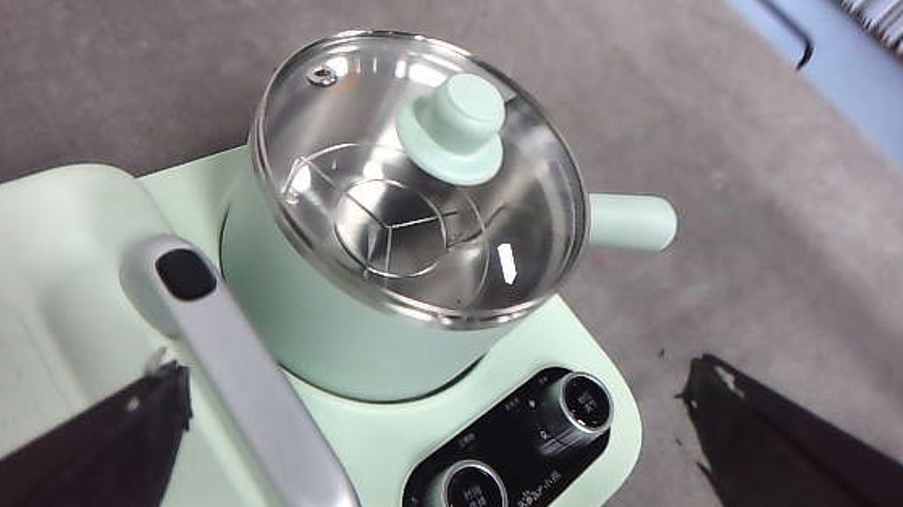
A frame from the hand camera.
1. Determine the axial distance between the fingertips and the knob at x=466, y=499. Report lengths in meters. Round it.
0.15 meters along the approach axis.
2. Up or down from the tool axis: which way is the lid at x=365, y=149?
Go down.
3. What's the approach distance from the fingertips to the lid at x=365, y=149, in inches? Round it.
About 9 inches along the axis.
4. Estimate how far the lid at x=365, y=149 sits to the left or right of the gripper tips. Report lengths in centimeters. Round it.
Should be 4 centimeters to the left.
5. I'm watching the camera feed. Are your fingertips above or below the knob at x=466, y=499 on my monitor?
In the photo, the fingertips are above the knob at x=466, y=499.
